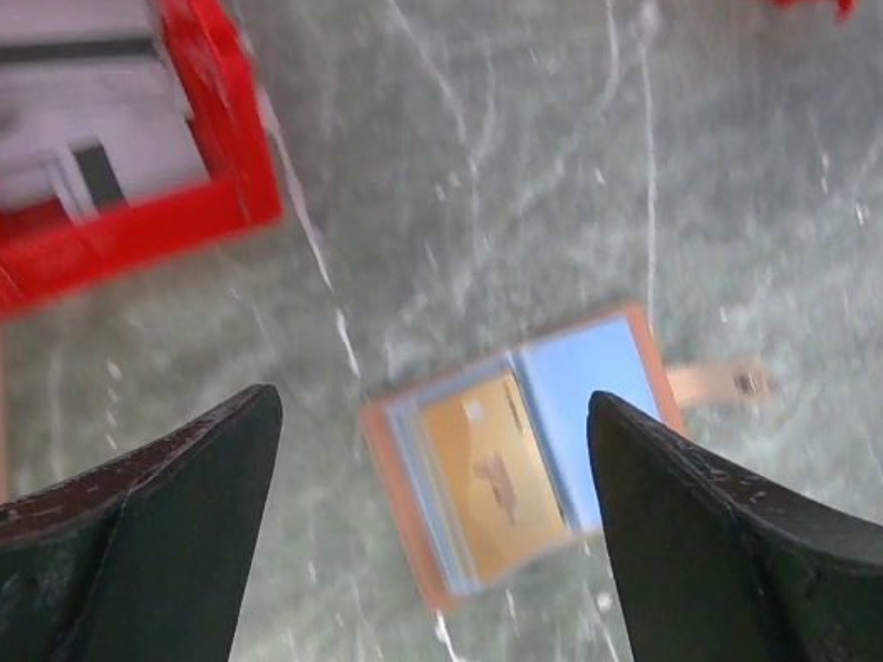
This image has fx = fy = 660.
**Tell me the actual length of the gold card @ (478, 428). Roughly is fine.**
It's 8 centimetres long.

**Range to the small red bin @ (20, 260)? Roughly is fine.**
24 centimetres or so.

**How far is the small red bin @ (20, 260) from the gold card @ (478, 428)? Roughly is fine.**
Around 20 centimetres, point to point.

